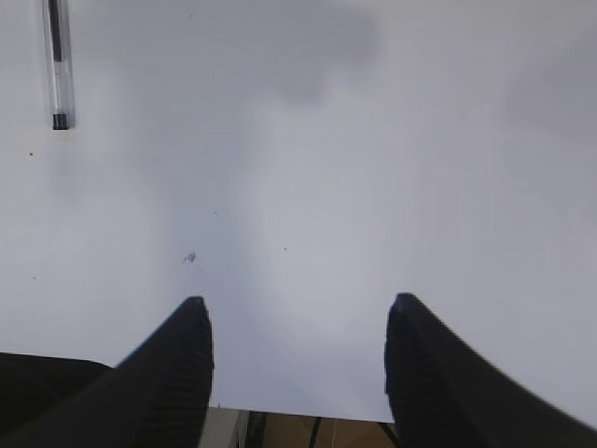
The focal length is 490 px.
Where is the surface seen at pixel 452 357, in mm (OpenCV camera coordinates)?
(27, 23, 88)

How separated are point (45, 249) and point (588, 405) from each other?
35.5 cm

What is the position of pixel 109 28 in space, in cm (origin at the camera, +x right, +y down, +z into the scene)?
(-10.3, -10.7, 26.9)

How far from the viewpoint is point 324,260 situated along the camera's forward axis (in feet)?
0.990

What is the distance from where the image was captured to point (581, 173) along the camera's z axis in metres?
0.291

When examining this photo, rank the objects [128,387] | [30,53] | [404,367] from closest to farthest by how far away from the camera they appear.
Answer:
[128,387], [404,367], [30,53]

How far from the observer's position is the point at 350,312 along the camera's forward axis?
31.0 centimetres

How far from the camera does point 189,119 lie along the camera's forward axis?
0.281 meters

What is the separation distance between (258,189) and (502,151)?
14.4 cm

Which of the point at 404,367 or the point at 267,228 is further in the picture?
the point at 267,228

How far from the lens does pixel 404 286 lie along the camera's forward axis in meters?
0.306

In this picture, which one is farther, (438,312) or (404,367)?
(438,312)

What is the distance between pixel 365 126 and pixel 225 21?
0.318ft

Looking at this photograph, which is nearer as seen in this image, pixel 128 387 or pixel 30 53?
pixel 128 387

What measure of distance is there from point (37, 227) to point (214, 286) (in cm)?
10.8

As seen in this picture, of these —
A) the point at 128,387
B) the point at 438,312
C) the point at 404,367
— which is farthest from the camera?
the point at 438,312

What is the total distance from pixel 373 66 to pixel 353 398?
8.12 inches

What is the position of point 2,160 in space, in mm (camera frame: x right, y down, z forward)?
(-169, -36, 285)

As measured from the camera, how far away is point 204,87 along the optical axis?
277 mm

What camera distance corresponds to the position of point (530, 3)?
0.882ft

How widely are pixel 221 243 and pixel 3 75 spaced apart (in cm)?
15.2

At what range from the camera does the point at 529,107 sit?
282mm

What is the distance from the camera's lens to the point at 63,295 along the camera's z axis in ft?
0.997
